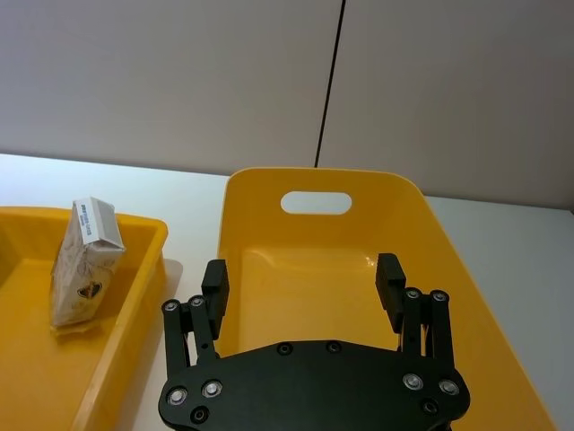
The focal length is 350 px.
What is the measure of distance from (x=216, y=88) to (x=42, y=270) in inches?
11.88

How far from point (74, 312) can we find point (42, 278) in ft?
0.286

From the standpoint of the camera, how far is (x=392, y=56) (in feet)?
1.424

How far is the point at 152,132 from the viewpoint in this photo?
0.517 m

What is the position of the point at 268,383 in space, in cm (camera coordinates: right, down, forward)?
(-0.6, 5.0, 10.4)

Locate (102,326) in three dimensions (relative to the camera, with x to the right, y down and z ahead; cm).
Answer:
(-18.1, 10.9, 34.2)

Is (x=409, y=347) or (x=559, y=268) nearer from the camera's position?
(x=409, y=347)

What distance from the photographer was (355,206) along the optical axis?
0.414 meters

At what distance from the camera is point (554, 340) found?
0.400m

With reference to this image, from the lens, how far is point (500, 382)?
0.242 metres

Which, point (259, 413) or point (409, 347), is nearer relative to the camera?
point (259, 413)

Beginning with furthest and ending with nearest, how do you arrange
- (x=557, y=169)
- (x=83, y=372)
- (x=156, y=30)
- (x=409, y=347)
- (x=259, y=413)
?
(x=557, y=169)
(x=156, y=30)
(x=83, y=372)
(x=409, y=347)
(x=259, y=413)

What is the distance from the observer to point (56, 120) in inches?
19.88

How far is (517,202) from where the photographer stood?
58.5 cm

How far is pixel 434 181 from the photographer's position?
0.562 metres

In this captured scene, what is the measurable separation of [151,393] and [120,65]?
0.392 m

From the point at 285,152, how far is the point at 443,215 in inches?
10.33

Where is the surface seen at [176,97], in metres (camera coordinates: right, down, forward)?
(-0.153, -0.161, 0.481)

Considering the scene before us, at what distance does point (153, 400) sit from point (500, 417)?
27.0 centimetres

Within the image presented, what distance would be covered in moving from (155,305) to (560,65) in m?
0.550

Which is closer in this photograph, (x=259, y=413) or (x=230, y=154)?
(x=259, y=413)

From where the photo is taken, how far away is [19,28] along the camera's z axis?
424 millimetres

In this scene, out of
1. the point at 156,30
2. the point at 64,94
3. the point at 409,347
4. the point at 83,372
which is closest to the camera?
the point at 409,347
